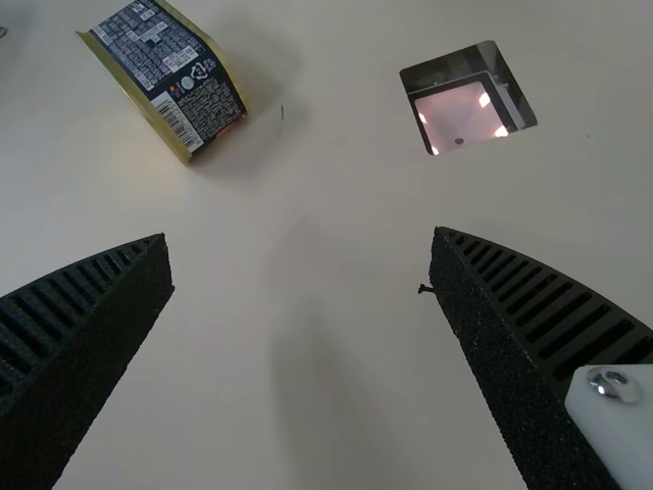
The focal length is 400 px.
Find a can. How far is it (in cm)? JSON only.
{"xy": [168, 76], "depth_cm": 19.3}
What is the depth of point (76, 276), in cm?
9.1
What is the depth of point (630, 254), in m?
0.151
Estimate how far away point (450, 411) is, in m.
0.146
